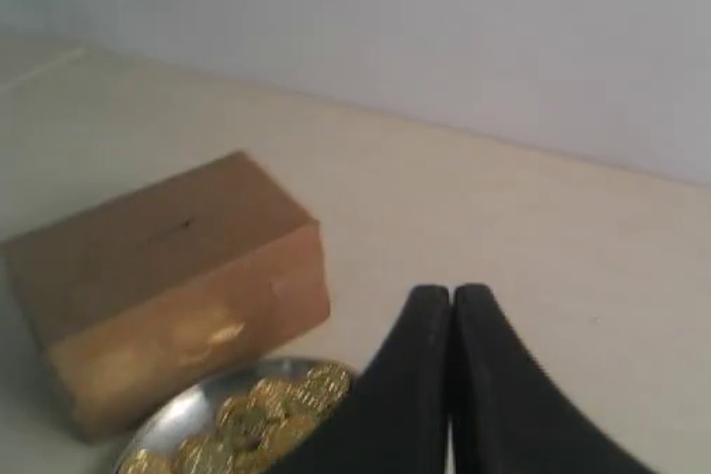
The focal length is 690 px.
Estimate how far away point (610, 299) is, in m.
0.564
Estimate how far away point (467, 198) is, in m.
0.681
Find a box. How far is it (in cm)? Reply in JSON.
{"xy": [168, 268], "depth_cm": 46.7}
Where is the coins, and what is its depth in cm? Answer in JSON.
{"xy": [240, 431], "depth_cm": 47.4}
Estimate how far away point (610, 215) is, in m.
0.652
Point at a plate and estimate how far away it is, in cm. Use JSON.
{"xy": [168, 422], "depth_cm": 47.8}
